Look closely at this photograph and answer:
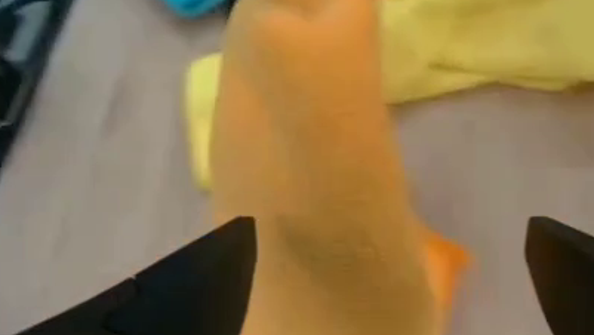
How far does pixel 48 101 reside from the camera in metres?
0.33

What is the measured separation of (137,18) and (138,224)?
159mm

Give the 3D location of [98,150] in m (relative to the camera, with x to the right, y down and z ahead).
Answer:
(-0.116, -0.010, 0.299)

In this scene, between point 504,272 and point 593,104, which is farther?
point 593,104

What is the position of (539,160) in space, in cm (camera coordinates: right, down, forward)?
(12.3, -0.3, 22.9)

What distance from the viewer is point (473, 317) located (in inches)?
8.04

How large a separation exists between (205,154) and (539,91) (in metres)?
0.18

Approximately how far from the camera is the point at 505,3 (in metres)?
0.23

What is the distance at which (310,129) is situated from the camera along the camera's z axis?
0.357 ft

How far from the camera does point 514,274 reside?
0.21m

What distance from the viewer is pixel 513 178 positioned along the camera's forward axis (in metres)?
0.23

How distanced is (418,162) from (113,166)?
17.4 cm

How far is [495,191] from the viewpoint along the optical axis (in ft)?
0.74

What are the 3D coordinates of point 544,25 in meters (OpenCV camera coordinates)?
(0.124, -0.071, 0.225)

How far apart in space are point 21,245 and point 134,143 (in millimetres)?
79

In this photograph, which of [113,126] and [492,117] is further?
[113,126]

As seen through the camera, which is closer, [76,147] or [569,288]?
[569,288]

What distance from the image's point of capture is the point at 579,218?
0.694ft

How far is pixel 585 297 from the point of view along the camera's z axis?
79mm

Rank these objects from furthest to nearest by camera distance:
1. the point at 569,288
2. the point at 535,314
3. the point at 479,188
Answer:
the point at 479,188 > the point at 535,314 > the point at 569,288

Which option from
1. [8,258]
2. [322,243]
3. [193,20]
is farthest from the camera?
[193,20]

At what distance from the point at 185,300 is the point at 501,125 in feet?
0.70

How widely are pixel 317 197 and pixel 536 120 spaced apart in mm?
174
